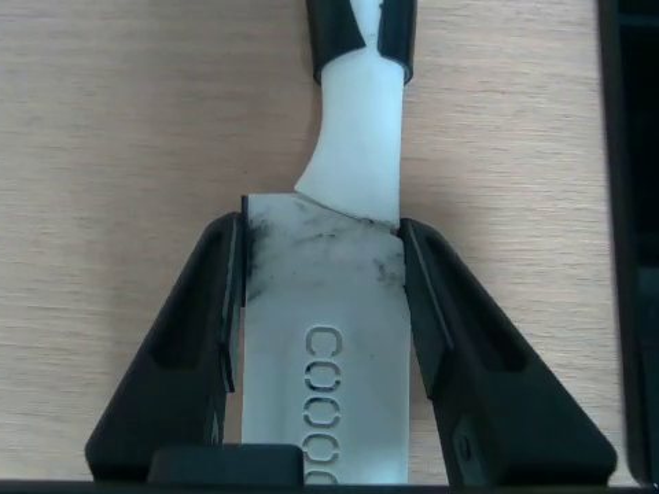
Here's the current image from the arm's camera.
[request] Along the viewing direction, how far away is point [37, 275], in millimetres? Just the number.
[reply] 134
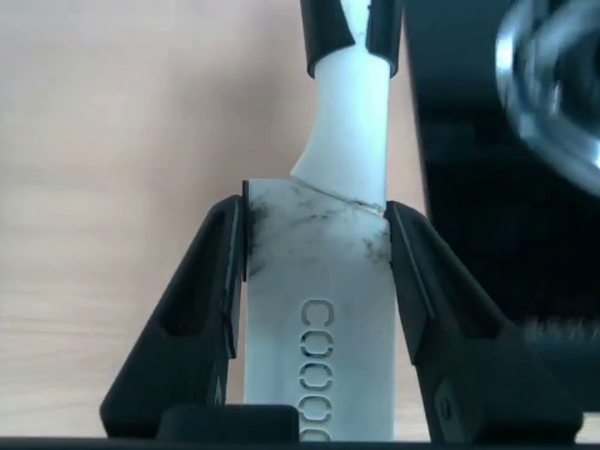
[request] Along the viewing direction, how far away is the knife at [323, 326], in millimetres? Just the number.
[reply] 123
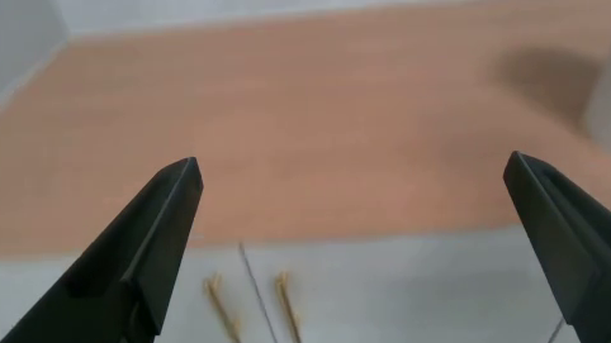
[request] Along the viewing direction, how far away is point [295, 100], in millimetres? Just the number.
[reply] 597
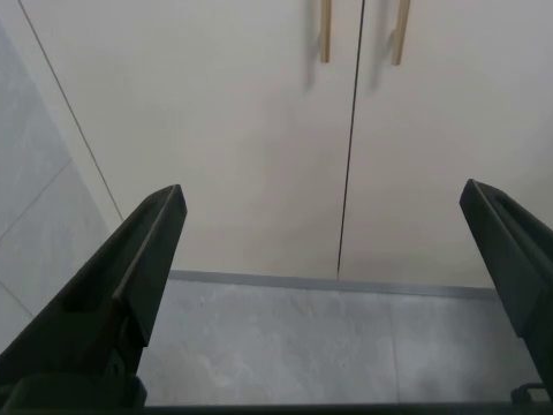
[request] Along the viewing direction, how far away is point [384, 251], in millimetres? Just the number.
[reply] 708
